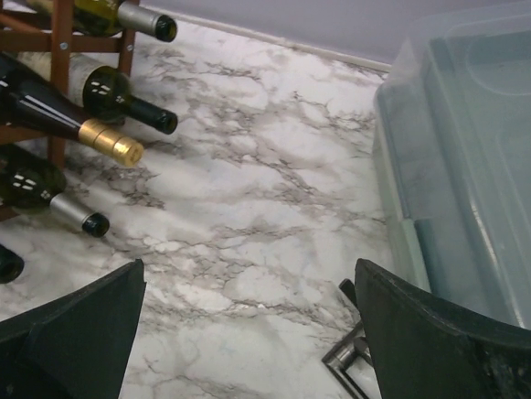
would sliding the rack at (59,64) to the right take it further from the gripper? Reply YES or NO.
NO.

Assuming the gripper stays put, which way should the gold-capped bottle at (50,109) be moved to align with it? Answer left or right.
Right.

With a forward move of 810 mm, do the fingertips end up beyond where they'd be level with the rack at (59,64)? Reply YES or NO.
YES.

